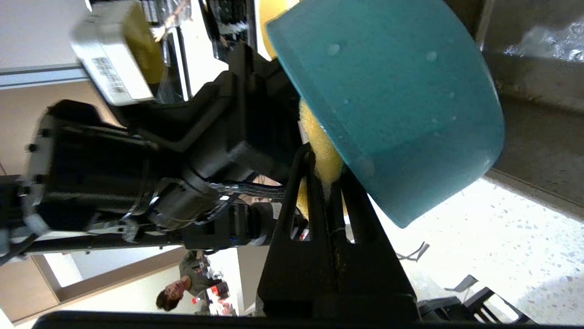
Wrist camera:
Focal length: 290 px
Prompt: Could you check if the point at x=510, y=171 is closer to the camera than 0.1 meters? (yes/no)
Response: no

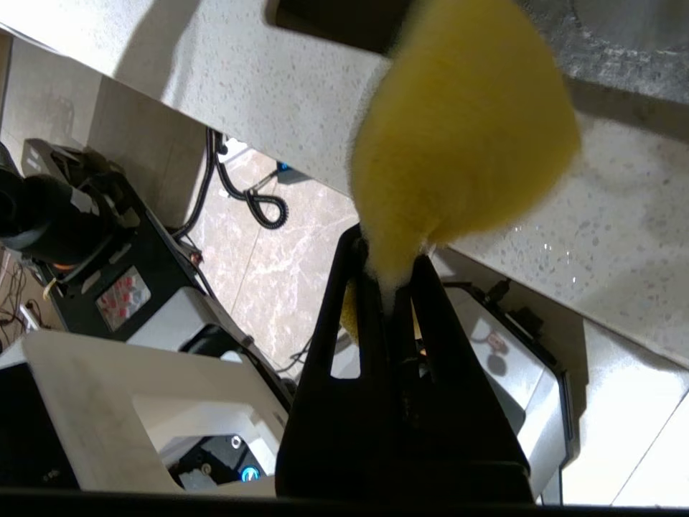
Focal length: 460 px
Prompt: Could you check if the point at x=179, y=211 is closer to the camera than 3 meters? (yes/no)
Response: yes

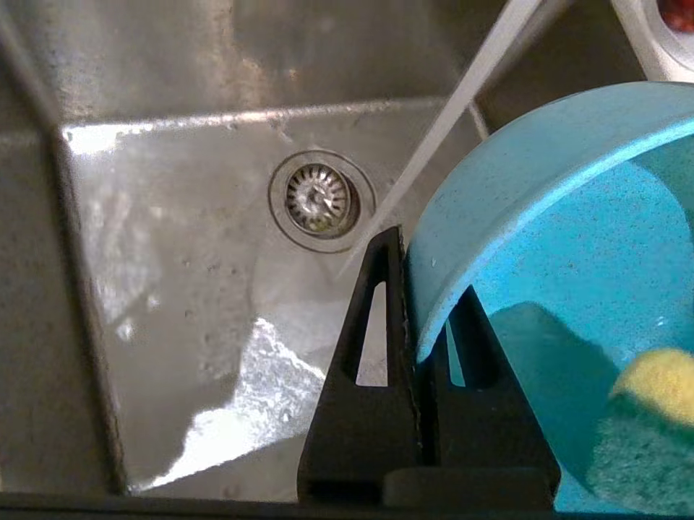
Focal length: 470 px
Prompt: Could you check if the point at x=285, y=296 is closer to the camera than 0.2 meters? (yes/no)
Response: no

